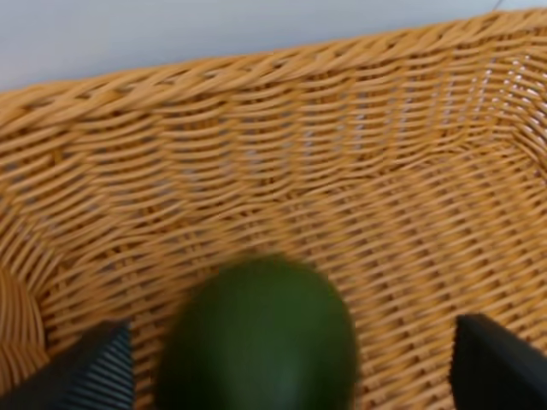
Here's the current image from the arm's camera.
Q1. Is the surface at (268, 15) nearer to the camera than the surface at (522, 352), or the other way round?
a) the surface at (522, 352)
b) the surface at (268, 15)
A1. a) the surface at (522, 352)

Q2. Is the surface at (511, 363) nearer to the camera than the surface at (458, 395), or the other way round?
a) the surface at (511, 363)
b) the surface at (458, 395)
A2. a) the surface at (511, 363)

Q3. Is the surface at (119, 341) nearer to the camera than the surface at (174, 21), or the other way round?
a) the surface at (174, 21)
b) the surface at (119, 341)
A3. b) the surface at (119, 341)

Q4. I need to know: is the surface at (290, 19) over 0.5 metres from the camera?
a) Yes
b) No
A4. b) No

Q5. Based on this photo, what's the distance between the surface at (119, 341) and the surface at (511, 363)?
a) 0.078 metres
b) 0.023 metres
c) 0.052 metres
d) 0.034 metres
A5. a) 0.078 metres

